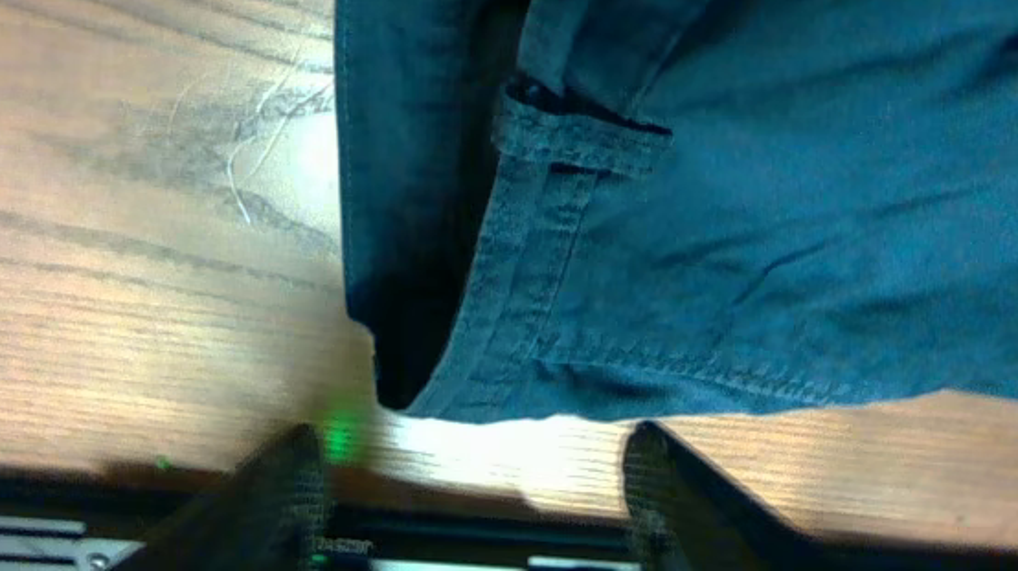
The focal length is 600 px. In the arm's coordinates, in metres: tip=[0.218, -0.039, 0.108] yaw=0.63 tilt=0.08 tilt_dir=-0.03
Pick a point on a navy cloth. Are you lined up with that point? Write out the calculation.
Navy cloth: pixel (701, 112)
Where the gripper would land: (453, 171)
Offset right in the image ≈ 0.080 m
Offset up in the image ≈ 0.021 m
Image right, in the arm's axes = (cos(yaw), sin(yaw)) = (cos(0.63), sin(0.63)) = (0.808, 0.589)
Image up, in the arm's axes = (-sin(yaw), cos(yaw)) = (-0.589, 0.808)
Move = offset right × image right + offset up × image up = 0.080 × (0.808, 0.589) + 0.021 × (-0.589, 0.808) = (0.052, 0.064) m
Goal = tip + move = (0.218, -0.039) + (0.052, 0.064) = (0.270, 0.025) m
Length of the move = √(0.052² + 0.064²) = 0.082 m
Lined up (within 0.02 m)? 0.082 ≥ 0.02, so no
